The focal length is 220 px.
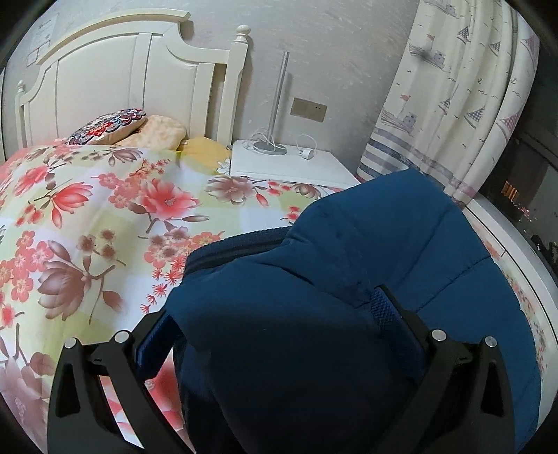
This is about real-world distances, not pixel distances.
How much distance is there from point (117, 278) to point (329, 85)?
3.643 feet

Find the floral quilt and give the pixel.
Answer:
[87, 217]

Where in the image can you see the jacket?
(314, 314)

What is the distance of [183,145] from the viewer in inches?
30.67

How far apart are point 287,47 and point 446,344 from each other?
1095 millimetres

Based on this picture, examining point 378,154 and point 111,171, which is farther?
point 378,154

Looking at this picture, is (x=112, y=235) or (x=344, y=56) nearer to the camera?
(x=112, y=235)

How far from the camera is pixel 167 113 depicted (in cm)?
78.3

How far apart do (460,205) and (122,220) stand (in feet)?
2.679

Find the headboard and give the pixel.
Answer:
[104,80]

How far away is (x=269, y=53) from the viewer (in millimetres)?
723

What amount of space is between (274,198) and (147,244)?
0.616 feet

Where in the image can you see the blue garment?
(348, 279)

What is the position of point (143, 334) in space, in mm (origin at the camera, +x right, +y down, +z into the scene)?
(-55, 41, 66)

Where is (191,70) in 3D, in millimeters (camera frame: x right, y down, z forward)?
(-383, -691, 678)

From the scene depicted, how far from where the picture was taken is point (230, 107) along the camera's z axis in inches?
32.35

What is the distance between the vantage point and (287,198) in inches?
12.69

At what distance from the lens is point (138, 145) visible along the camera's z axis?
0.549 m

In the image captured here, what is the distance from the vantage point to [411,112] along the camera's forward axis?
2.239ft

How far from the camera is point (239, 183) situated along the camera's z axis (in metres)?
0.328

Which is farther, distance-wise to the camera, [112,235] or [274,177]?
[274,177]
